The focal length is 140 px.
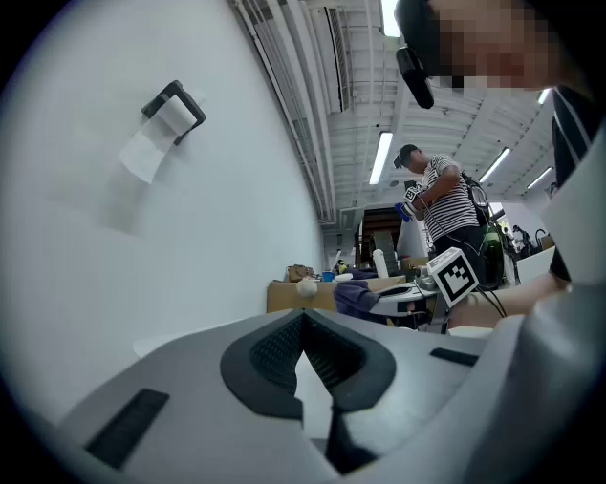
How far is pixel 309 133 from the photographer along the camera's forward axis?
1.89 metres

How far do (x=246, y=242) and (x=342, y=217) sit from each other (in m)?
3.24

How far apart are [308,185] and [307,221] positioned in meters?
0.93

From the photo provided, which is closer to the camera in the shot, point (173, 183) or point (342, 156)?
point (173, 183)

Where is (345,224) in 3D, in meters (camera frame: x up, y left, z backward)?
(0.458, -1.131, -3.733)

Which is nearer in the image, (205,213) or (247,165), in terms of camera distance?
(205,213)

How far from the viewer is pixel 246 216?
2.398ft

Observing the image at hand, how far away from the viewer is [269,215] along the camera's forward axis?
3.298 ft

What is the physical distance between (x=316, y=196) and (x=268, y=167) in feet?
7.40

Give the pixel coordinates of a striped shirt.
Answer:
(445, 202)

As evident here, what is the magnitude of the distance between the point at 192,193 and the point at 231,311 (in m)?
0.50

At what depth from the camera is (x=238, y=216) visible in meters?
0.67

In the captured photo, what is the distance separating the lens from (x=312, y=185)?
113.71 inches

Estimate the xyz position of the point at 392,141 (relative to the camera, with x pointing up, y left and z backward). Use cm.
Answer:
(164.3, -146.8, -185.1)

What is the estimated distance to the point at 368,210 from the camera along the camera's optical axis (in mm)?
3606

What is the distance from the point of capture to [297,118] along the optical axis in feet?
5.49

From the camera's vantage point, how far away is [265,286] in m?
0.86

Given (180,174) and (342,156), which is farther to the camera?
(342,156)
